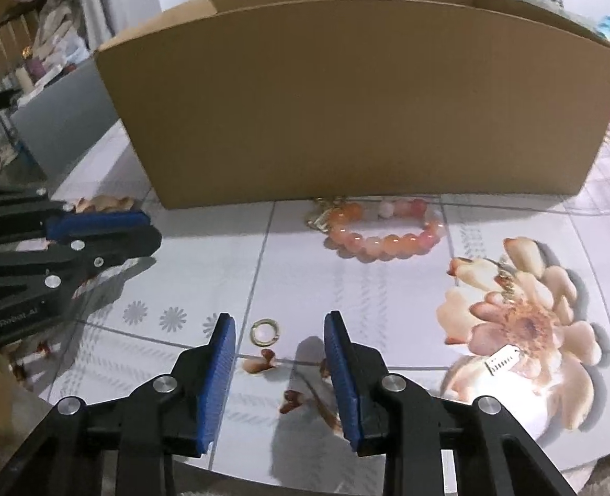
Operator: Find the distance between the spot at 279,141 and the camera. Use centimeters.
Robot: 15.7cm
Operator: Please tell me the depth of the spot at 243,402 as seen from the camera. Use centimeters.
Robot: 11.9cm
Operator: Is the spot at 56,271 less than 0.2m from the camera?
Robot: Yes
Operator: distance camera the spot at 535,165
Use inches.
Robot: 6.2in
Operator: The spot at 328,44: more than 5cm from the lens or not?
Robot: Yes
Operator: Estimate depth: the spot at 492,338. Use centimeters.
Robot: 12.4cm
